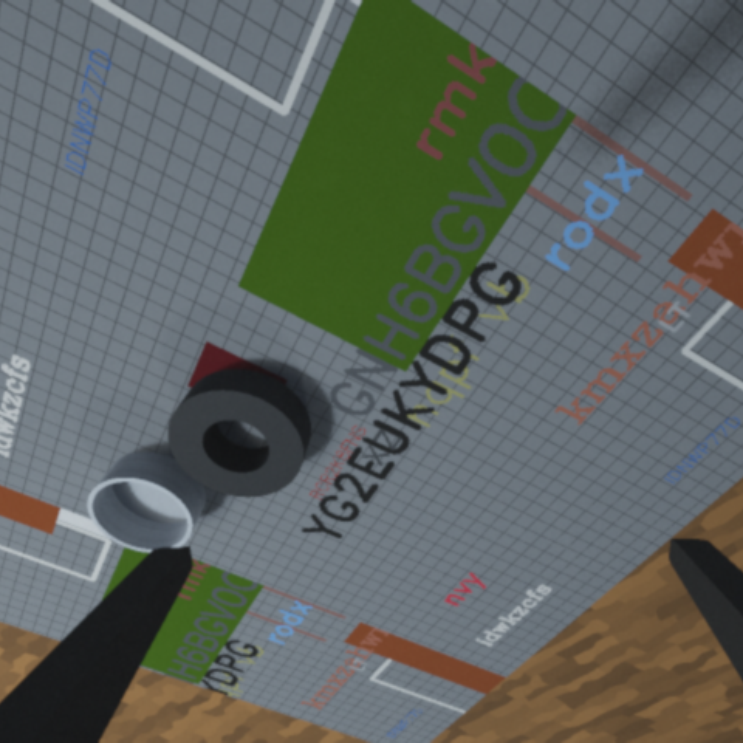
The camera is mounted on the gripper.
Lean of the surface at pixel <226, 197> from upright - 90°
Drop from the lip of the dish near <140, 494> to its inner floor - 19mm
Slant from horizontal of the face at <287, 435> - 1°
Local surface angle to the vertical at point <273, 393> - 0°
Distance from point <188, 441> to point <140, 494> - 70mm
